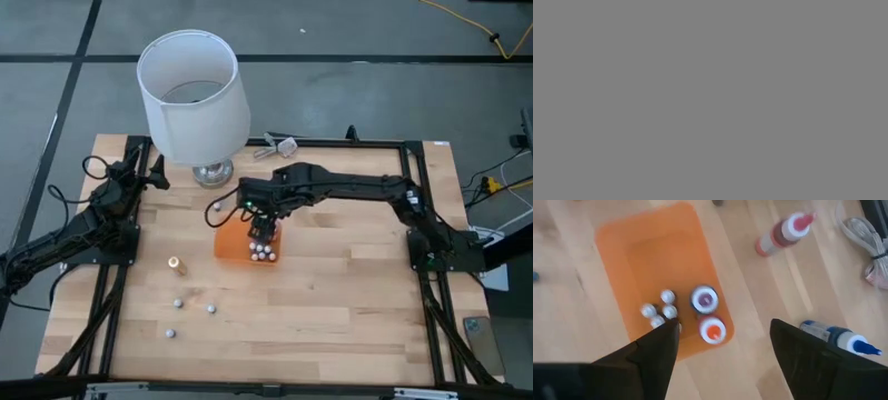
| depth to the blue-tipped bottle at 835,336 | 9 inches |
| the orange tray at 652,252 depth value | 11 inches |
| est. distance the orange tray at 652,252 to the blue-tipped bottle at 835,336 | 11 inches |
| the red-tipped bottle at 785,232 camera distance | 8 inches |
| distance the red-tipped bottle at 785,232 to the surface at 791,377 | 7 inches |
